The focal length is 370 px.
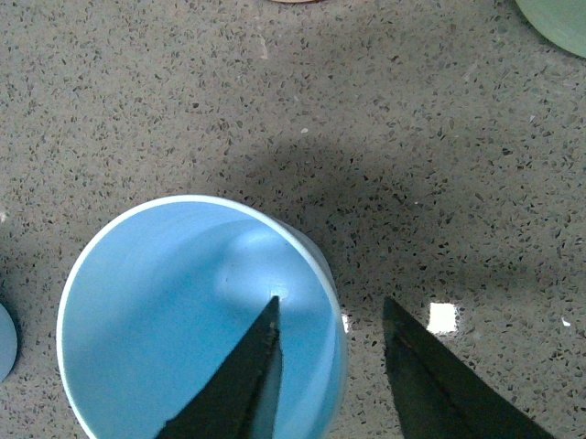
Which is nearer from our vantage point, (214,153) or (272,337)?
(272,337)

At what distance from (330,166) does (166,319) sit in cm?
9.1

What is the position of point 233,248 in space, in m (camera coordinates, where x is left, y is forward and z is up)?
(0.028, 0.166, -0.011)

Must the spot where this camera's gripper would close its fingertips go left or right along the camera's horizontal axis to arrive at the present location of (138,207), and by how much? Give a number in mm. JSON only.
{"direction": "left", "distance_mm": 46}

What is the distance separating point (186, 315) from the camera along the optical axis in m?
0.143

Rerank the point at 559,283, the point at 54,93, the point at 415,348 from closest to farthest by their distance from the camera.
the point at 415,348 < the point at 559,283 < the point at 54,93

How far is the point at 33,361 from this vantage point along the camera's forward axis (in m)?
0.193

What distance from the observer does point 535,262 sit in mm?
147

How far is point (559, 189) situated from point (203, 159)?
0.152 m

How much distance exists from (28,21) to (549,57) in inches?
9.64

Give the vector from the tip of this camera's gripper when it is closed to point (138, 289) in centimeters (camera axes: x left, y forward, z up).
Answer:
(5.8, 1.7, 0.1)

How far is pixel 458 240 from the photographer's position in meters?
0.152

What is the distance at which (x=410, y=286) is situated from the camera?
156 mm

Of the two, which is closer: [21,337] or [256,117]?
[256,117]

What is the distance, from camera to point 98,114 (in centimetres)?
18.1

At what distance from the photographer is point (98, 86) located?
0.591 ft

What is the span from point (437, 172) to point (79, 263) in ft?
0.439

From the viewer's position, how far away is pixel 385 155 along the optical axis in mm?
156

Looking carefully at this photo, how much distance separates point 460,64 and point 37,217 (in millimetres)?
217

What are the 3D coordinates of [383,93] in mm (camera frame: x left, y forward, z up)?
(-38, 156, 56)

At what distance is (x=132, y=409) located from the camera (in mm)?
105

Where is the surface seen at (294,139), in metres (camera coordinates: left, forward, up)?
(0.000, 0.163, 0.038)

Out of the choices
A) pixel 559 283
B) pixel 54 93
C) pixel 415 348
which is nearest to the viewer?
pixel 415 348

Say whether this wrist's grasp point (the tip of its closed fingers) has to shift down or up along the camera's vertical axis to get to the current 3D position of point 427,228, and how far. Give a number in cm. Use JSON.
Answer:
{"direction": "up", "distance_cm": 2.1}

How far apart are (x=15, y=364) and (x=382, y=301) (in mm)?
198

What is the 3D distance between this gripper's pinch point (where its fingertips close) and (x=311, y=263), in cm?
2.2

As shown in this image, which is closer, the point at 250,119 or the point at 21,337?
the point at 250,119
